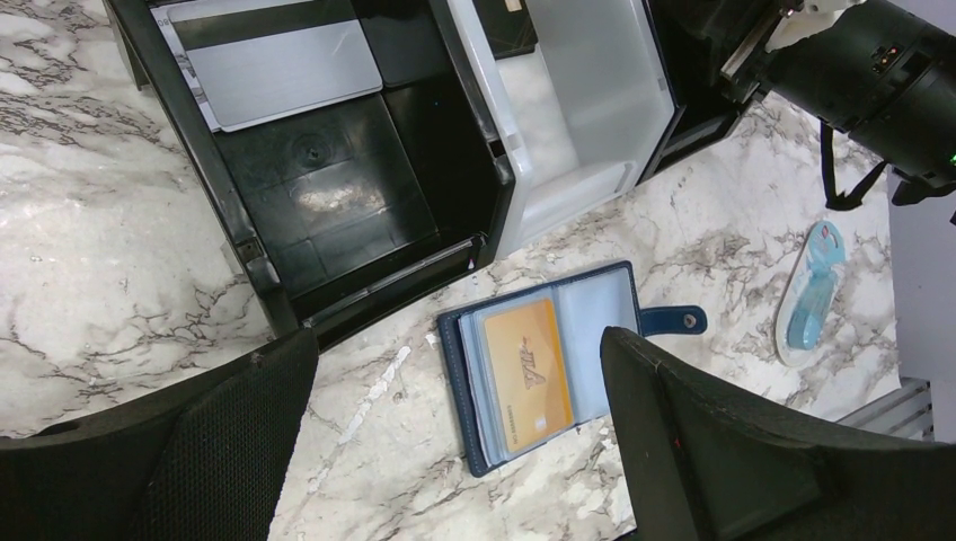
Prompt: Give the gold credit card's coordinates in the camera frame, in mm, with axes x right, y down, z forward.
Response: 23, 33, 305

